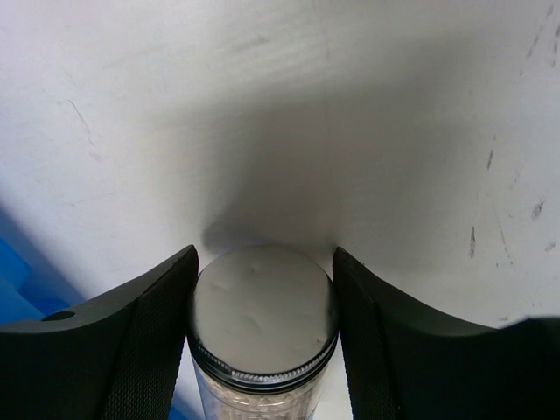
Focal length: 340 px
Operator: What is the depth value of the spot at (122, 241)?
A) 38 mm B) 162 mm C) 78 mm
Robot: B) 162 mm
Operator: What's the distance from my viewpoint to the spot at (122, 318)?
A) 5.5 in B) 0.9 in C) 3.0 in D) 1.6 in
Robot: C) 3.0 in
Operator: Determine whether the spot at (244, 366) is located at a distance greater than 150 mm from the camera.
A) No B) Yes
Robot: A) No
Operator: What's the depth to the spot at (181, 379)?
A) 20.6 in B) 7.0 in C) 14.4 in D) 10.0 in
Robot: D) 10.0 in
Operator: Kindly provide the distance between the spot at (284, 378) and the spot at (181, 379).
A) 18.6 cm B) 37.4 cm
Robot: A) 18.6 cm
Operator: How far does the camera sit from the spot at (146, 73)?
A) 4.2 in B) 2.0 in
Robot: A) 4.2 in
